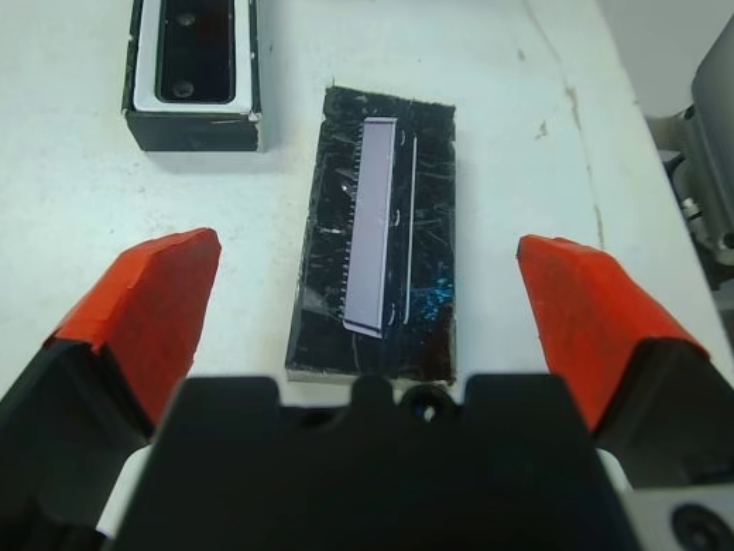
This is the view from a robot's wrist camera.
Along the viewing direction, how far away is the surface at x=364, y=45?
0.212 m.
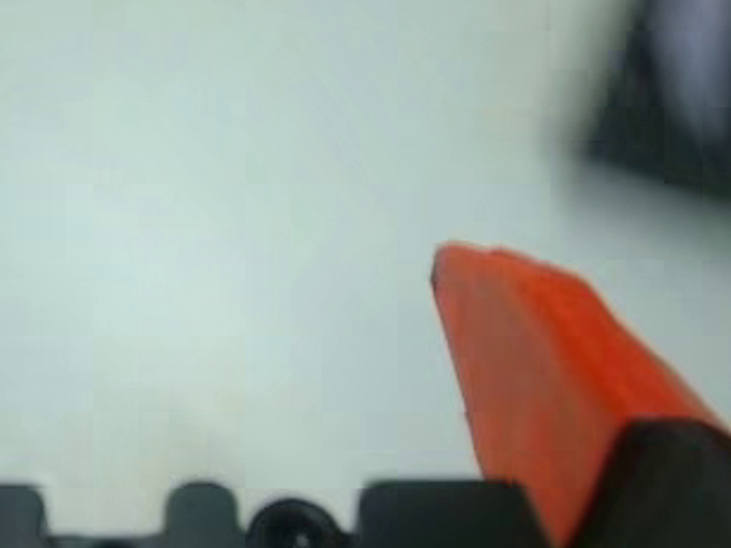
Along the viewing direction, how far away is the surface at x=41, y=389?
0.155 m.
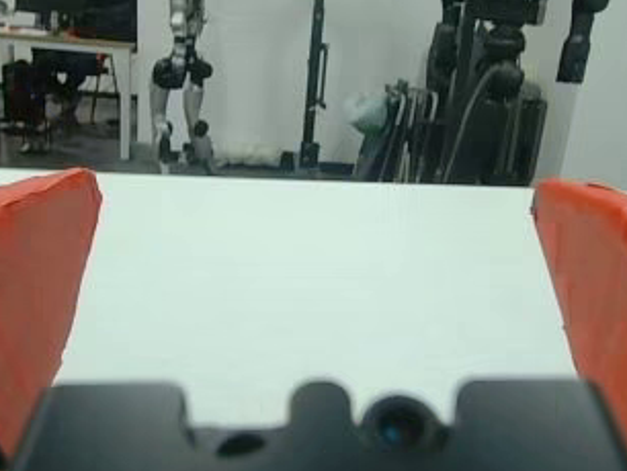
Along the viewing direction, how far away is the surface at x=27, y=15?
3.054 m.
